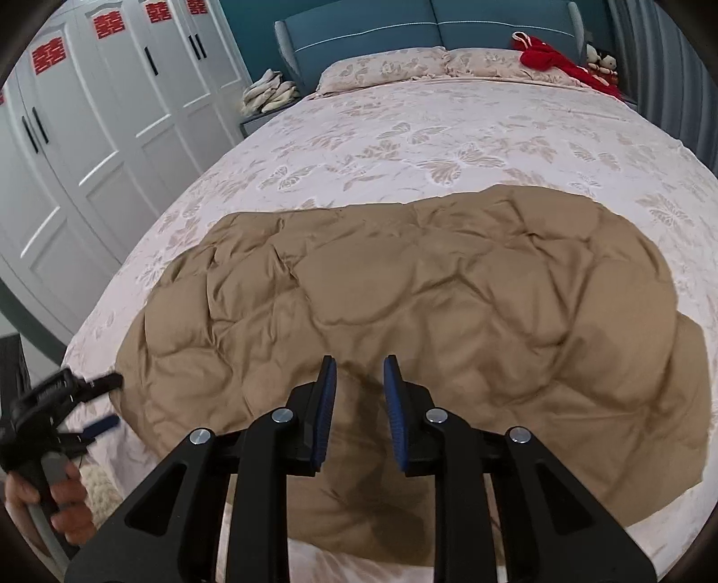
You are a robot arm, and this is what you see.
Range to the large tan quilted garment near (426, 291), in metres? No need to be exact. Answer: 0.15
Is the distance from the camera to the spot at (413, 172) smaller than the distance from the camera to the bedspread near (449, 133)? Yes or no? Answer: yes
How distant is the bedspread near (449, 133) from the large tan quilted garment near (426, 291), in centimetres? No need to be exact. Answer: 46
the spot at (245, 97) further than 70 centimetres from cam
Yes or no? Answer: yes
